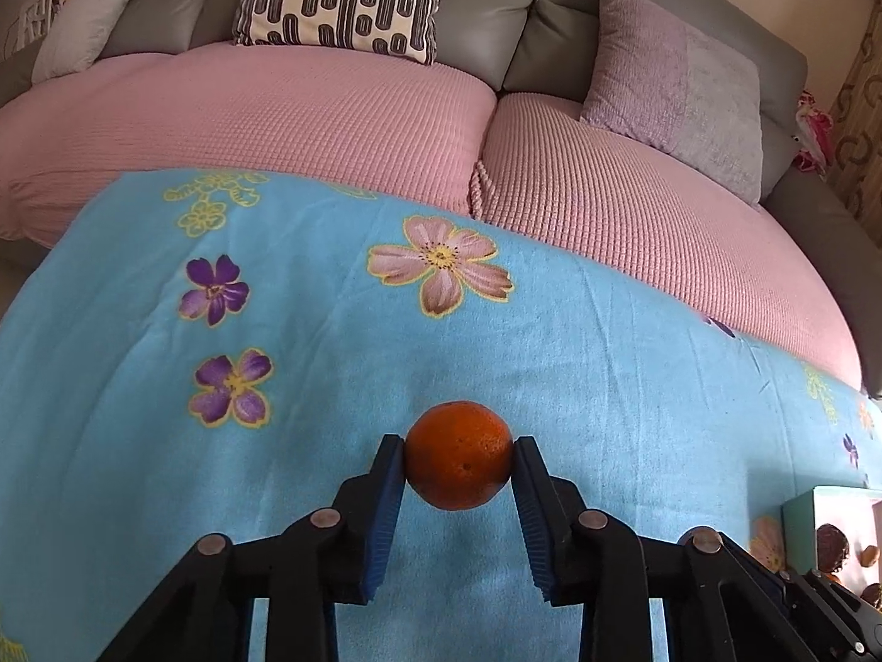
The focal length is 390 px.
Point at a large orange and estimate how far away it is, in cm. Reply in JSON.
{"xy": [459, 446], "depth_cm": 10.9}
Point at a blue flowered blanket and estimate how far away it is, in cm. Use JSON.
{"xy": [218, 347], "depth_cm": 16.1}
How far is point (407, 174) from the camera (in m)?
0.32
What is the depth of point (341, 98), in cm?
36.2
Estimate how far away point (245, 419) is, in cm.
14.8
